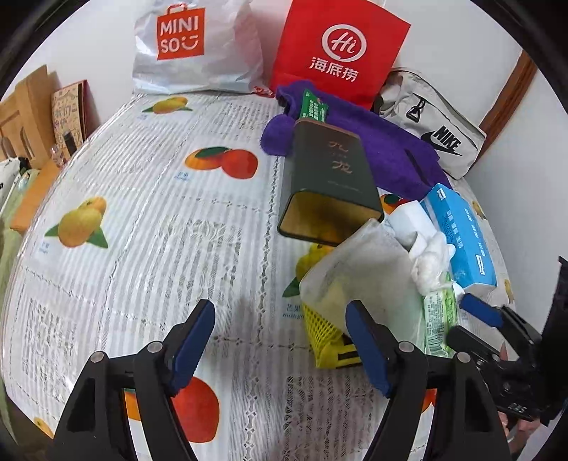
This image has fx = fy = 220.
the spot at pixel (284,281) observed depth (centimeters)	17.7
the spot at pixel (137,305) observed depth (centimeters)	13.4
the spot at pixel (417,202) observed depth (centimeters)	24.2
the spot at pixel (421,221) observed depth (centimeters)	22.5
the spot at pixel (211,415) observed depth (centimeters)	11.1
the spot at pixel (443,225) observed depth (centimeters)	23.3
